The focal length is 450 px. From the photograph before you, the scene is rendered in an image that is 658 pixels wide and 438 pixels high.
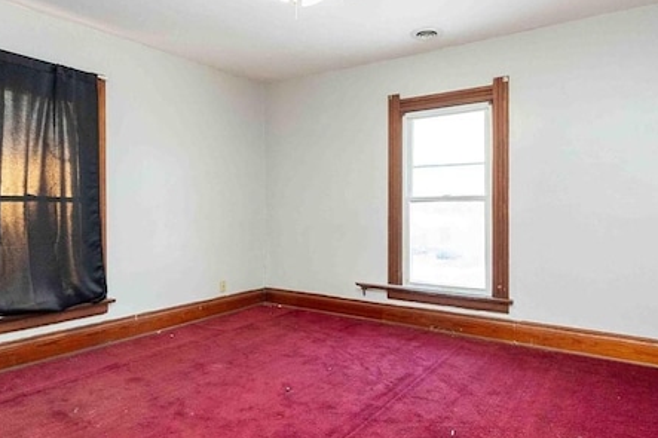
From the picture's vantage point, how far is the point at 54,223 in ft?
11.7

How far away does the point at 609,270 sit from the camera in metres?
3.42

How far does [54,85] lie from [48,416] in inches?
94.9

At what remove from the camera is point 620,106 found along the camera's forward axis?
11.1ft

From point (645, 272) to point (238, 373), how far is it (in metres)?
3.06

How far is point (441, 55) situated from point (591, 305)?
2547mm

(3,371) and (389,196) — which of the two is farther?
(389,196)

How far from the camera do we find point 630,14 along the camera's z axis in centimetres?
334

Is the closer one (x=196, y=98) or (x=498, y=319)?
(x=498, y=319)

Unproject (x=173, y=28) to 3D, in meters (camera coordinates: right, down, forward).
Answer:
(-1.28, -1.56, 3.81)

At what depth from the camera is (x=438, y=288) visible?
4.28 meters

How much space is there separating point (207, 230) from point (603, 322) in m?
3.77

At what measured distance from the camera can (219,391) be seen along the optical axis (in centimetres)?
288

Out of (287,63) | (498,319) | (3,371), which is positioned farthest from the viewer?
(287,63)

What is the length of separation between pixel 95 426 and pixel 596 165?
3.80m

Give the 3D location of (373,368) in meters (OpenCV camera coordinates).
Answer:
(0.33, 1.09, 3.25)

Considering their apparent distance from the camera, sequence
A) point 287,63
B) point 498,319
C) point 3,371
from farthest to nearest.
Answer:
point 287,63, point 498,319, point 3,371

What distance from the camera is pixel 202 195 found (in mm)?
4820

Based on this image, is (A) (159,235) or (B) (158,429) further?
(A) (159,235)

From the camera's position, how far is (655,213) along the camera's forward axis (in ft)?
10.6

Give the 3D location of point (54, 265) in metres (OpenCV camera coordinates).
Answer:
(-2.10, 0.36, 3.54)

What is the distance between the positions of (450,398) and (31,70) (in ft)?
12.2

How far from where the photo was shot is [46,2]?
132 inches
